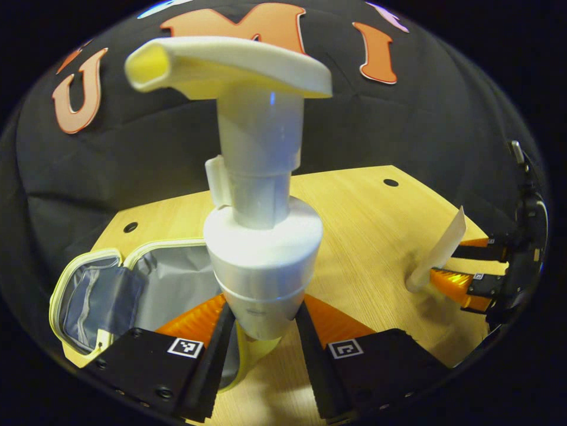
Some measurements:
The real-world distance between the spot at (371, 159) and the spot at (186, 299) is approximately 0.715 meters.
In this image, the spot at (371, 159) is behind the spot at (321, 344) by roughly 0.542 meters.
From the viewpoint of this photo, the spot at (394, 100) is 0.443 meters away.
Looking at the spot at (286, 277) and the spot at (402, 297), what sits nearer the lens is the spot at (286, 277).
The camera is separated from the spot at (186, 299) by 0.259 meters.
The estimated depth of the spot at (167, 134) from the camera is 0.392 meters.
